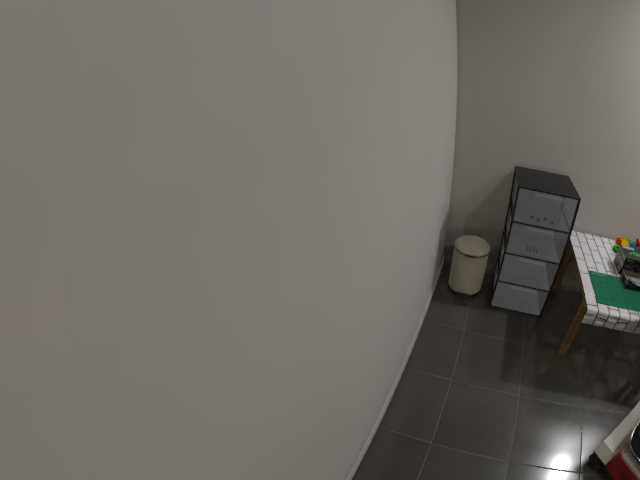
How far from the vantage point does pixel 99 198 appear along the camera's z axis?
0.619 feet

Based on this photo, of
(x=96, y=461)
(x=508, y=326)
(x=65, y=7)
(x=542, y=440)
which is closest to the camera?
(x=65, y=7)

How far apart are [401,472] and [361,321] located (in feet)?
3.173

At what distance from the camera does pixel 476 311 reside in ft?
6.614

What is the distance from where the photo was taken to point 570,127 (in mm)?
1567

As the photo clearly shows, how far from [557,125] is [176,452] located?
2304mm

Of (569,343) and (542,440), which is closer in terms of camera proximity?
(542,440)

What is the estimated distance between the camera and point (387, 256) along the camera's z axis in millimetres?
883

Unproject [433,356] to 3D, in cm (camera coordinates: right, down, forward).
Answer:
(65.4, 67.1, 175.4)

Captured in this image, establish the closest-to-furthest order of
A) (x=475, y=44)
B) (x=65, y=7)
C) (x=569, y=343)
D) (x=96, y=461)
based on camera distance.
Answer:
(x=65, y=7), (x=96, y=461), (x=569, y=343), (x=475, y=44)

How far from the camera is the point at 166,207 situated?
9.58 inches

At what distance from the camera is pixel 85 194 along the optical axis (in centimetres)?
17.8

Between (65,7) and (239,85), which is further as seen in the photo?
(239,85)

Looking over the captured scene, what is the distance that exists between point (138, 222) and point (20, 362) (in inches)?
5.34

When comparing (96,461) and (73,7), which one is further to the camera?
(96,461)

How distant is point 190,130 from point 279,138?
12.9 cm

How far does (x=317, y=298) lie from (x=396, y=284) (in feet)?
1.950

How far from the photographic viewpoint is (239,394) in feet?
1.240

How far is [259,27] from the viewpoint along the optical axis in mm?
284

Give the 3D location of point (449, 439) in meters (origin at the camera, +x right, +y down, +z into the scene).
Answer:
(0.616, 0.949, 1.297)

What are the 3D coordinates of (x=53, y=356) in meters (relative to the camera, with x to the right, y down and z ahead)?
(-0.183, 0.080, 0.166)

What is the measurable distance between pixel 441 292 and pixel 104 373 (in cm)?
227.8

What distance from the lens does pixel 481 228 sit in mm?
2216
